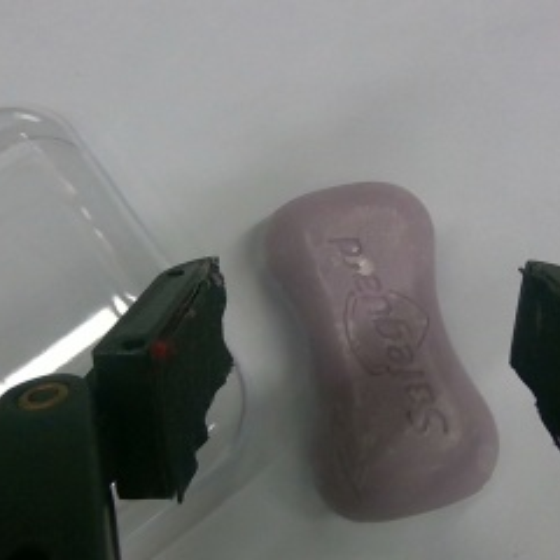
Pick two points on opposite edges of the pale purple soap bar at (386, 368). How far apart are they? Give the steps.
Physical size: about 9.0 cm
Endpoints: (345, 185), (419, 512)
Size in the image = sqrt((419 - 345)^2 + (512 - 185)^2) = 335 px
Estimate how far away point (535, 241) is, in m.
0.175
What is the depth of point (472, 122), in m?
0.187
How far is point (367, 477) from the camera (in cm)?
12.3
